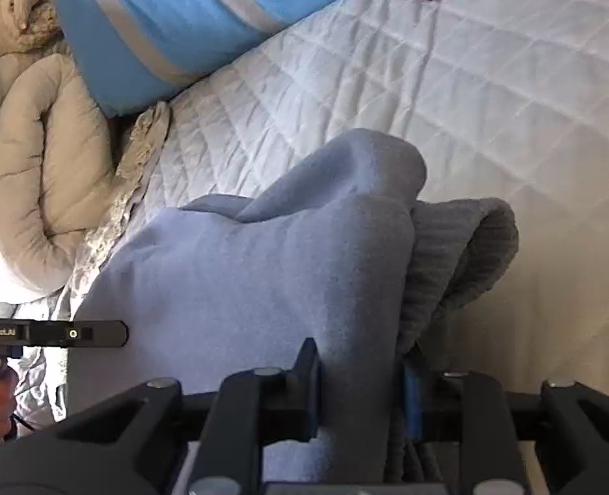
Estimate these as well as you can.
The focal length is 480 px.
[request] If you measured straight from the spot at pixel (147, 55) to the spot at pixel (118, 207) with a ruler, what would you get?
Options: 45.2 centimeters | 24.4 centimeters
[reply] 24.4 centimeters
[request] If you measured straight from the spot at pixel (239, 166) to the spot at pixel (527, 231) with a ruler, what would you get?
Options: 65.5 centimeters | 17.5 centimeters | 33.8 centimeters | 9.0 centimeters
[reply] 33.8 centimeters
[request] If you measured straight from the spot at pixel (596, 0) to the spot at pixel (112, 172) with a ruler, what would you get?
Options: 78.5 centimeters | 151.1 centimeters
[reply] 78.5 centimeters
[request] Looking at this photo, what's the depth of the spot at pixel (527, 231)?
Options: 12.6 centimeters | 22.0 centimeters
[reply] 22.0 centimeters
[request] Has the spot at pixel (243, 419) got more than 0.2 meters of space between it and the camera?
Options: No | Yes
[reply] No
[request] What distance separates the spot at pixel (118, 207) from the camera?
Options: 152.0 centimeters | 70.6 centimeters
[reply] 70.6 centimeters
